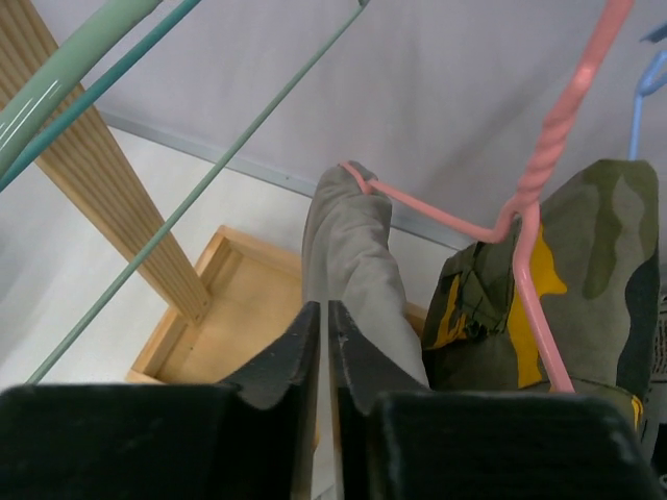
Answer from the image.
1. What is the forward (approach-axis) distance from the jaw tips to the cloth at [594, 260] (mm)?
Around 58 millimeters.
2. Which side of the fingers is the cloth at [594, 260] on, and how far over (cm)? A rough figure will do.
15 centimeters to the right.
